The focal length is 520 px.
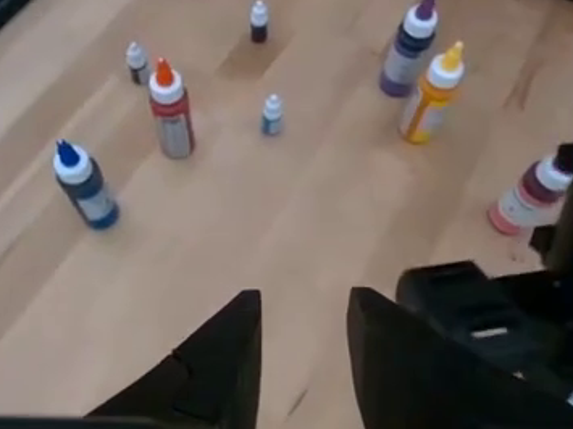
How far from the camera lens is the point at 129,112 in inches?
20.67

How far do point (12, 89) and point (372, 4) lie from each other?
41.1cm

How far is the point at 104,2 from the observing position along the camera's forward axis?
58.8cm

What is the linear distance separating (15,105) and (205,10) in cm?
23.5

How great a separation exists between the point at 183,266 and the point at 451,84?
0.916ft

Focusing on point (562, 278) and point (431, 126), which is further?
point (431, 126)

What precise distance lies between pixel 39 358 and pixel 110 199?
0.477 ft

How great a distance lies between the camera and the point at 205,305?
44.5 cm

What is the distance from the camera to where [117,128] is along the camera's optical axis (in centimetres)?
51.5

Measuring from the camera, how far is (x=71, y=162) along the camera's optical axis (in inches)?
15.05

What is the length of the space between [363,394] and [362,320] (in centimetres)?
1.5

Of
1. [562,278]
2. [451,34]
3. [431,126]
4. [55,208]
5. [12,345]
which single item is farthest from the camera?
[451,34]

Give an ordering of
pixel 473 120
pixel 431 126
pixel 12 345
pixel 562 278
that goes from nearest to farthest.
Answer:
pixel 562 278 < pixel 12 345 < pixel 431 126 < pixel 473 120

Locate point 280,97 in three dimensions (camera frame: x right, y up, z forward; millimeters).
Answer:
(-8, 122, 547)

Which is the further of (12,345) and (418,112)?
(418,112)

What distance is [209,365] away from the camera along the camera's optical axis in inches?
2.90

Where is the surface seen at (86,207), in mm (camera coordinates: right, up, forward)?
(-168, 6, 423)

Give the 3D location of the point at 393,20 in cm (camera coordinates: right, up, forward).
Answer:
(11.9, 22.0, 60.5)

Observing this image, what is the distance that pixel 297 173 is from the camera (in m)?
0.51

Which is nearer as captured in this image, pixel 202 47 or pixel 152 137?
pixel 152 137

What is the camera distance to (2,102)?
51.7 cm

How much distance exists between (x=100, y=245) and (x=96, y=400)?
13.4cm

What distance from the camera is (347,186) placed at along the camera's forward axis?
507 mm
